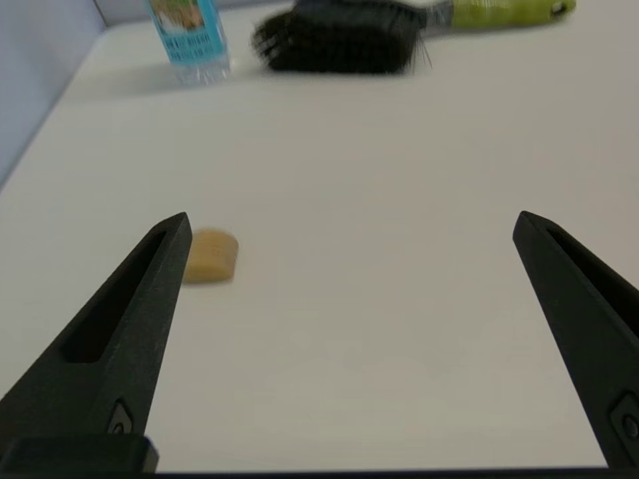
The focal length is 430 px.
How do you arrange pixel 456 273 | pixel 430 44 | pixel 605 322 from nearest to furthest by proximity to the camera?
pixel 605 322, pixel 456 273, pixel 430 44

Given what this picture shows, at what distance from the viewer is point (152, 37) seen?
20.24 inches

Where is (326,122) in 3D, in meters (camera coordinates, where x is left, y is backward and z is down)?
(-0.006, -0.368, -0.100)

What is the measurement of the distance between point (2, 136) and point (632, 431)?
0.48m

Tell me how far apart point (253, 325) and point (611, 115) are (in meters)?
0.31

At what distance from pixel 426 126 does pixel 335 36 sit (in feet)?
0.39

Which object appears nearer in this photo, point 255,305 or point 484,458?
point 484,458

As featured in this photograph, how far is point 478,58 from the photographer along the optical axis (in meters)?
0.40

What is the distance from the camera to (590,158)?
0.30 metres

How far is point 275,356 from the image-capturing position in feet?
0.80

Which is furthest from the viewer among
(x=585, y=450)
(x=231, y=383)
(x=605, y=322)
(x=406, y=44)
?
(x=406, y=44)

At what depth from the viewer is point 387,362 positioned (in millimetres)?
231

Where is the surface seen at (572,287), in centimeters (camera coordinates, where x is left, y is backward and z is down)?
(-5.6, -9.3, 1.1)

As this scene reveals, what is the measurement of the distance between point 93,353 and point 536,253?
10.4cm

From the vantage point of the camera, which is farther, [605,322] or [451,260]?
[451,260]

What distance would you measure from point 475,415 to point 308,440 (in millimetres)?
84

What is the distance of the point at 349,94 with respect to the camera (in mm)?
388

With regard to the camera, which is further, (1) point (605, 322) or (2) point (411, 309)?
(2) point (411, 309)

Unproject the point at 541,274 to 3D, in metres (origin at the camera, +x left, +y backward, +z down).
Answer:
(-0.056, -0.107, 0.009)

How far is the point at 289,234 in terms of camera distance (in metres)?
0.30

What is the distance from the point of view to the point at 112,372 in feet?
0.23

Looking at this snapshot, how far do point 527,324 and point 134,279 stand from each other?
21.1 centimetres

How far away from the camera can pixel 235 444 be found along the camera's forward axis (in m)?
0.22
